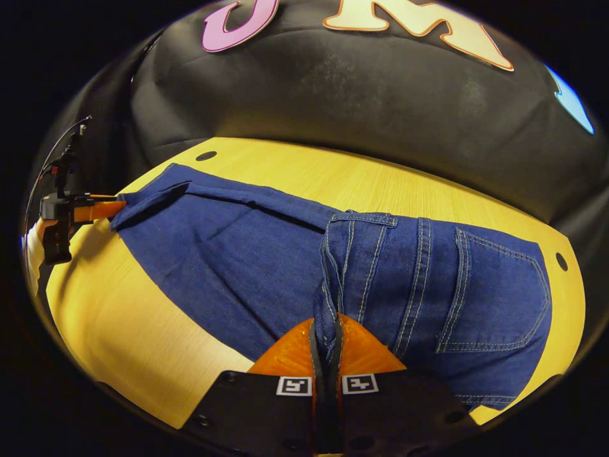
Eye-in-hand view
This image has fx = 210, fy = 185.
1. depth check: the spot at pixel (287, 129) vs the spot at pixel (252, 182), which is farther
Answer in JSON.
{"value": "spot at pixel (287, 129)"}
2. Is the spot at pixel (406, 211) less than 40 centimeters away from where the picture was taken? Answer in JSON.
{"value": true}
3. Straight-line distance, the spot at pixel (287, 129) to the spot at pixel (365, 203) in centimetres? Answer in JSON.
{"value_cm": 26.7}
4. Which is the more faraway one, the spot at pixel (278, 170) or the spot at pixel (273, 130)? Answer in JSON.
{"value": "spot at pixel (273, 130)"}
